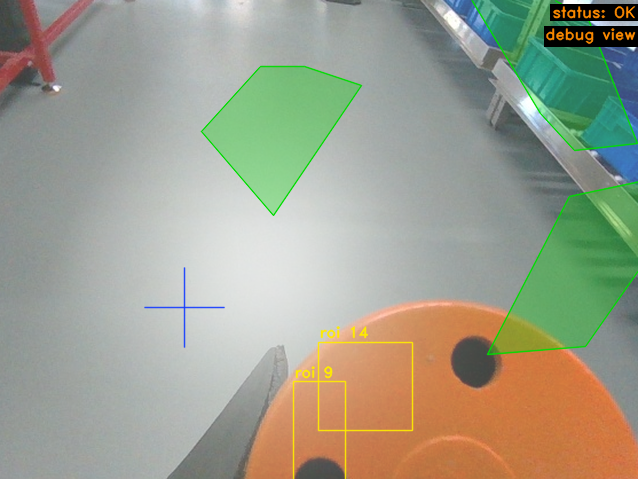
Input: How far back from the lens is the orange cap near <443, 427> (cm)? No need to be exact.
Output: ~7 cm.
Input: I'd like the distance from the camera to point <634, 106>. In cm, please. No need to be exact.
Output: ~166 cm.
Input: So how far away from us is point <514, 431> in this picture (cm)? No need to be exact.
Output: ~7 cm.
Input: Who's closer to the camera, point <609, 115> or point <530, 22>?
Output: Point <609, 115>.
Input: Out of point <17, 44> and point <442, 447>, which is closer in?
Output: Point <442, 447>.
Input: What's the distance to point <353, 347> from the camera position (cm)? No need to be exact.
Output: ~7 cm.
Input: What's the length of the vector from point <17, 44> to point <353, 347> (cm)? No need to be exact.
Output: ~253 cm.
